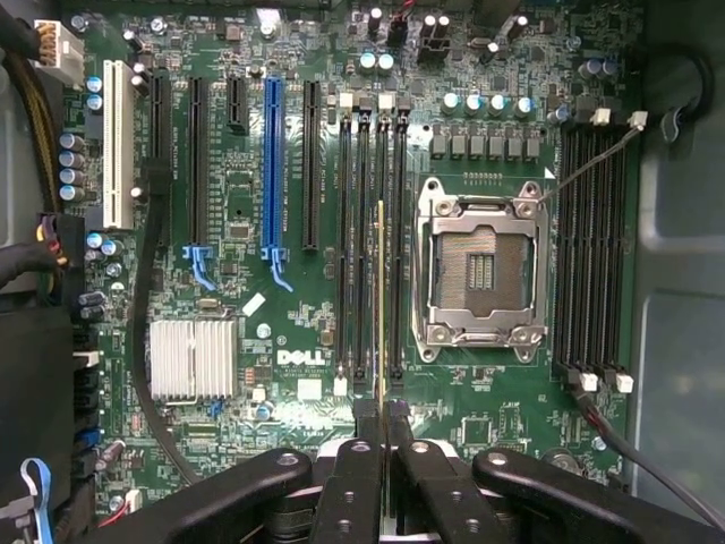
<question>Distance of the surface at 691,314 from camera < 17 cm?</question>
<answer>No</answer>
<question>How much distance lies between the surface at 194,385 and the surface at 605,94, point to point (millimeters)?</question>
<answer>Approx. 284 mm</answer>
